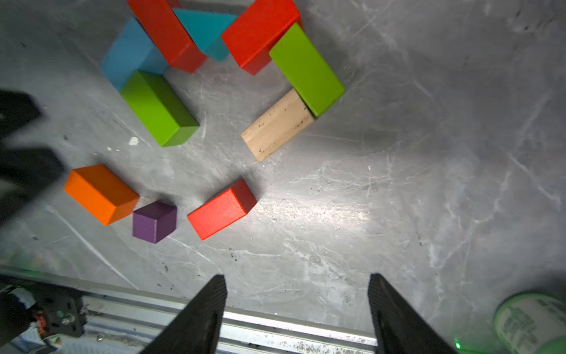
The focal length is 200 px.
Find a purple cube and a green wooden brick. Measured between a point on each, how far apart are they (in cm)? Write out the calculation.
Purple cube: pixel (156, 216), depth ≈ 21.3 cm
Green wooden brick: pixel (154, 102), depth ≈ 18.2 cm
Offset across the image ≈ 10.6 cm
Depth offset = 21.3 - 18.2 = 3.1 cm
Straight-line distance = √(offset across the image² + depth offset²) = √(10.6² + 3.1²) = 11.0 cm
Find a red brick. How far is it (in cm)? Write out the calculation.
Position in the image: (228, 207)
Edges: (194, 229), (251, 192)
Apparent size = √((251 - 194)² + (229 - 192)²) = 68 px
True size ≈ 6.7 cm
Depth = focal length · true size / apparent size = 200 · 6.7 / 68 = 19.7 cm
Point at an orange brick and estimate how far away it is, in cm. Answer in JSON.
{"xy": [95, 187], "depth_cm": 21.5}
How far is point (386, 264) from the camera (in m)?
0.206
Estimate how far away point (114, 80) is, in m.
0.185
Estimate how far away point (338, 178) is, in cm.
19.7
